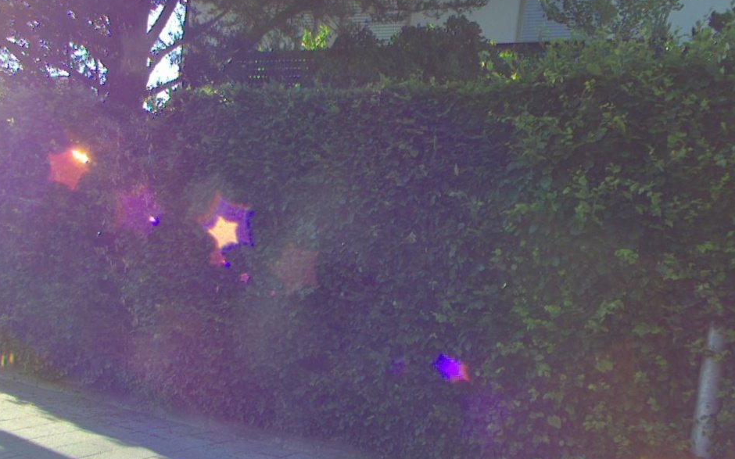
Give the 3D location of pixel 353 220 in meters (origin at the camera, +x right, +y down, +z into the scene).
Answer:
(-0.12, -0.06, 5.88)

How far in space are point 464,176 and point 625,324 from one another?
1.45 m

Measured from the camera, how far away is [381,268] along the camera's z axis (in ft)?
19.1

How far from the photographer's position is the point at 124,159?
730 centimetres

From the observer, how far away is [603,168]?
5.18 m

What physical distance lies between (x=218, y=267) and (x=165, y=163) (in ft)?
3.46

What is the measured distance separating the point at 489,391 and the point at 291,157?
2.30m

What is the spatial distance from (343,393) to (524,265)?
1706 mm

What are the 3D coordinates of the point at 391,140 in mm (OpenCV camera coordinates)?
(166, -622, 5835)

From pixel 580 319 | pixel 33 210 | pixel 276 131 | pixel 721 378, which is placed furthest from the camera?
pixel 33 210

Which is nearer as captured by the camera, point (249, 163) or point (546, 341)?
point (546, 341)

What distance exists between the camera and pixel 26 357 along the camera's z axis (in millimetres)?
7478

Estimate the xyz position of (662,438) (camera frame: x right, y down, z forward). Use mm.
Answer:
(1836, 1256, 4883)

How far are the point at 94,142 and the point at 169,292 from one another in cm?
211

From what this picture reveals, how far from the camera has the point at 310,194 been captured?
6048 mm

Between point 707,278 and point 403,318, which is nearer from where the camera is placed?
point 707,278

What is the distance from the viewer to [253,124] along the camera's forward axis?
6.37m

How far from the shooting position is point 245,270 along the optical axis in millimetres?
6310

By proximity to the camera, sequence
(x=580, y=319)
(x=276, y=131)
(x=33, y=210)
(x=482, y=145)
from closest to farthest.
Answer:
(x=580, y=319), (x=482, y=145), (x=276, y=131), (x=33, y=210)

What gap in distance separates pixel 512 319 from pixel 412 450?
121 centimetres

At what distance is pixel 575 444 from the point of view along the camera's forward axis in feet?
16.7

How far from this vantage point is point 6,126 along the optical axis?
7.50m

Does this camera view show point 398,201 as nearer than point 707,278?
No
